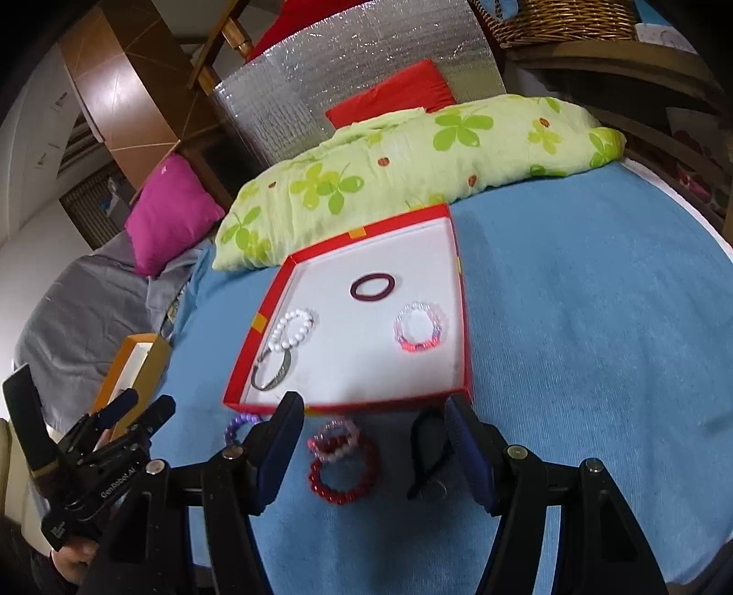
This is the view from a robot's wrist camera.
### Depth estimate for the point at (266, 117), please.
Depth: 0.799 metres.

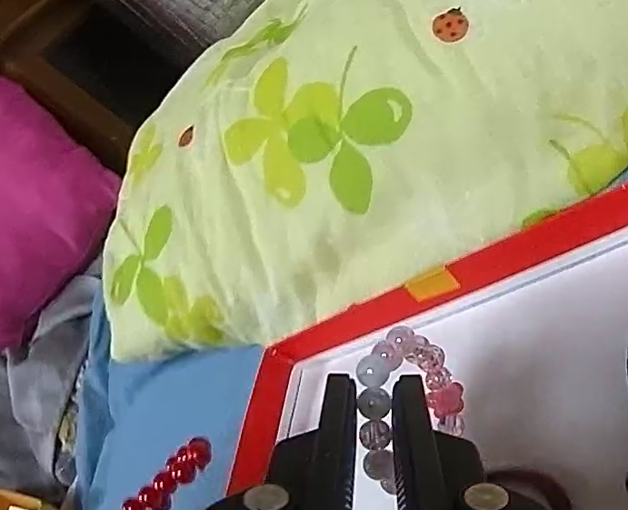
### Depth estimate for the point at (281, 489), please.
Depth: 0.082 metres.

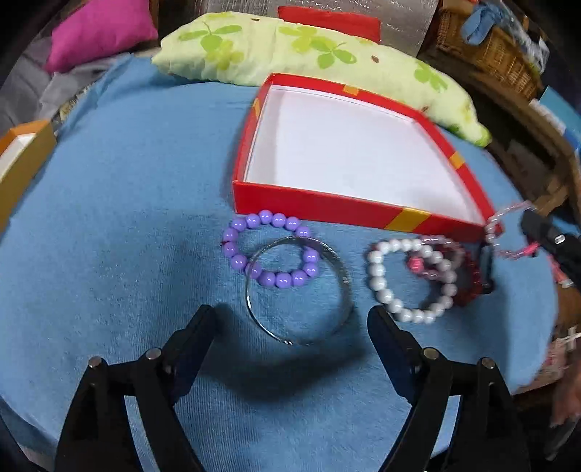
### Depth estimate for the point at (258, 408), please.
Depth: 0.093 metres.

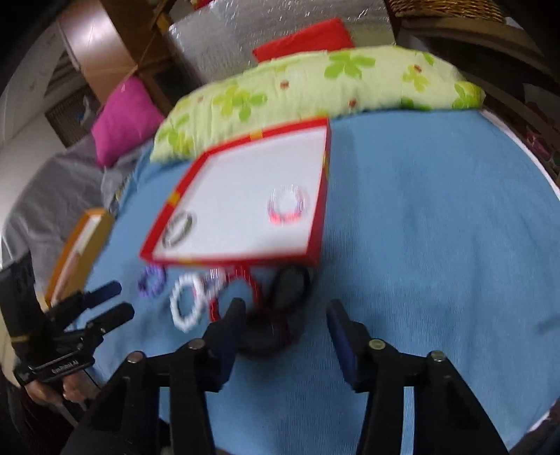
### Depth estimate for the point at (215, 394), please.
Depth: 0.155 metres.

